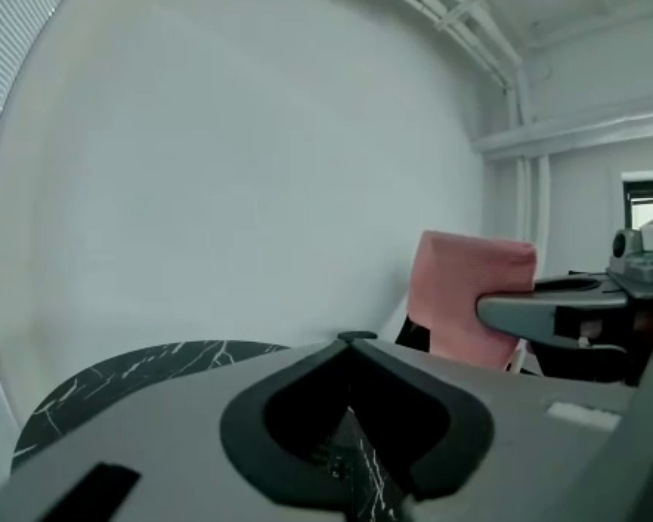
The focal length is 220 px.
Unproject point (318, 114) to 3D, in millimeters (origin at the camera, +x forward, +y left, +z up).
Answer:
(978, 55, 734)

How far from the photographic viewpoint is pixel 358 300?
1251 mm

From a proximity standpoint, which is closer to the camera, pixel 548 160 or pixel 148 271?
pixel 148 271

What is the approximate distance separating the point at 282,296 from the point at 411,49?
185.1 cm

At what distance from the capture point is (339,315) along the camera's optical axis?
1216mm

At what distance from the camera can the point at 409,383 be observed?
0.07m

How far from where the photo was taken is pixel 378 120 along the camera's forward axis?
1.11m

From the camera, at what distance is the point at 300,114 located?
0.95 metres

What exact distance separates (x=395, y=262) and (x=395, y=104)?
1001 millimetres

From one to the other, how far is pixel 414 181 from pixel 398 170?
14.6cm

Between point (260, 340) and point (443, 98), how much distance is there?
6.618ft

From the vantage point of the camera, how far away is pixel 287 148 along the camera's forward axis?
96.1 centimetres

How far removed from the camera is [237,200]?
924 millimetres

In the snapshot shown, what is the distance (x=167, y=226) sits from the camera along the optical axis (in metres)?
0.83

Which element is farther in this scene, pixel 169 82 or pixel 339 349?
pixel 169 82

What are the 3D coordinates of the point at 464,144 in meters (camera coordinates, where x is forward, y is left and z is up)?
(1.413, -1.097, 0.911)

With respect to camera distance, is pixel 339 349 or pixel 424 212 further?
pixel 424 212
